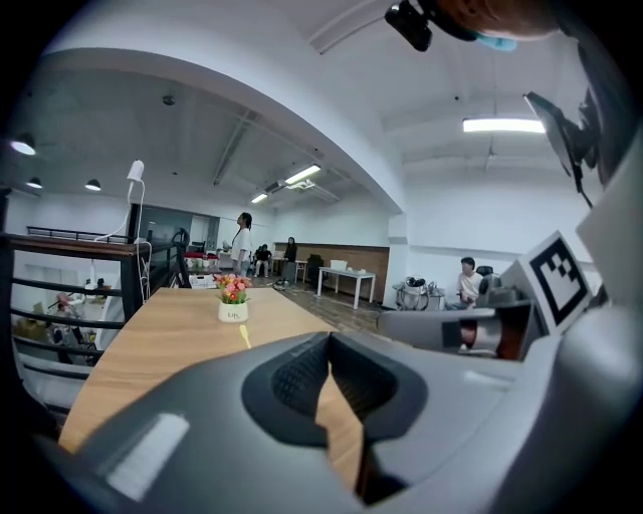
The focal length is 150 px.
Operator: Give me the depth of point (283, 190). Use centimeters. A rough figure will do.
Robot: about 451 cm
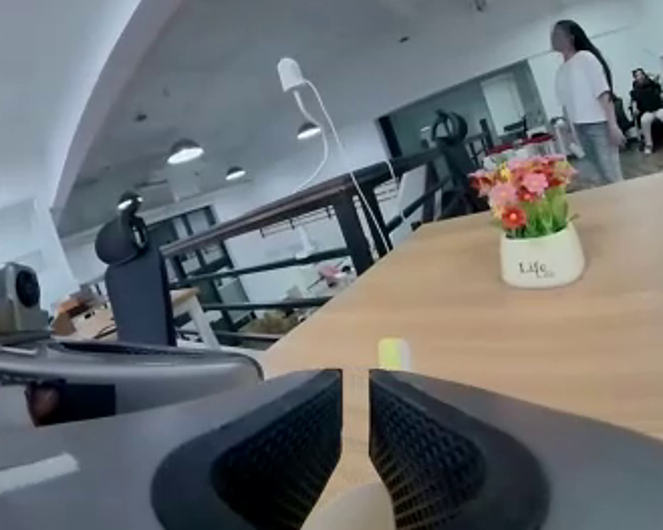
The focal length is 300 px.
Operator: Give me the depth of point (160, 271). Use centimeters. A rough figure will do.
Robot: about 74 cm
